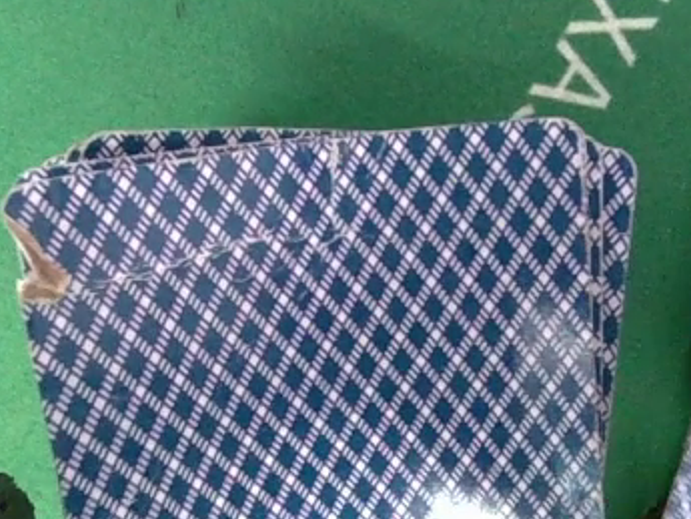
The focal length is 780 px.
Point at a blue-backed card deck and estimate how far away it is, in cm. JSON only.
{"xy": [323, 351], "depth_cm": 8.2}
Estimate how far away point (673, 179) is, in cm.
10.8
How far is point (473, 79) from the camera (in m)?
0.106
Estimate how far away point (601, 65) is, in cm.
10.5
